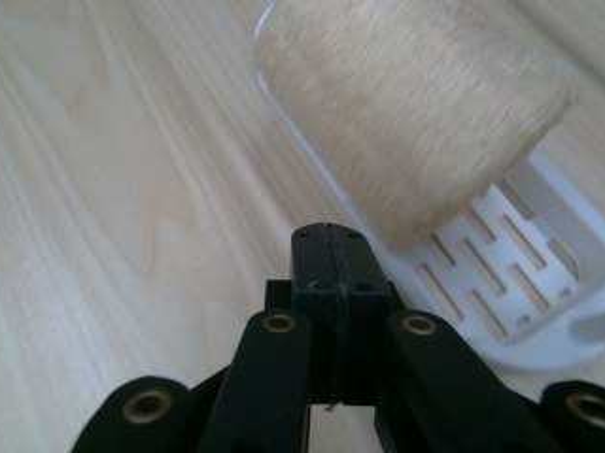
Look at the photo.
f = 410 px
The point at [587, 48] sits 186 mm from the camera.
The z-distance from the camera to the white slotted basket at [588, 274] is 141 mm.
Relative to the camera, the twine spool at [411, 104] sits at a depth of 106 mm.
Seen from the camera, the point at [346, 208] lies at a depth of 155 mm.
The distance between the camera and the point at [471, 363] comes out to 62 mm.
